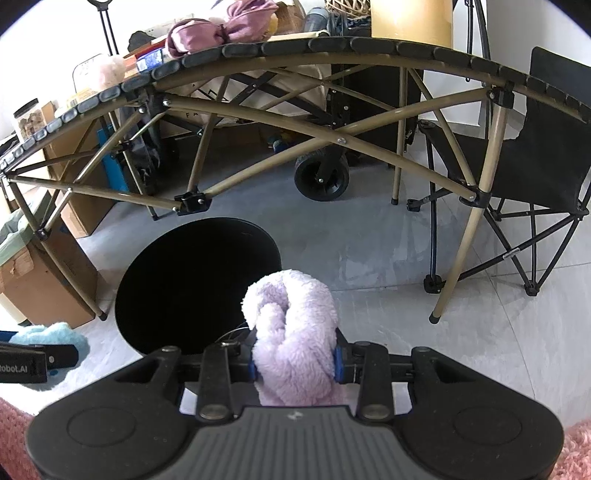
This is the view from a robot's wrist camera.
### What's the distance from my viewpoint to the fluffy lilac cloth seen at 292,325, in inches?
4.6

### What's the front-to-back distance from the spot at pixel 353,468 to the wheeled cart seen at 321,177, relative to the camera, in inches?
29.2

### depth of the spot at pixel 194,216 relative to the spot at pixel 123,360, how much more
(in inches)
13.8

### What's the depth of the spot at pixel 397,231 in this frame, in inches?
28.8

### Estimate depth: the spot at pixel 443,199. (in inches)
32.4

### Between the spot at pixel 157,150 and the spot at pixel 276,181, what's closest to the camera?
spot at pixel 157,150

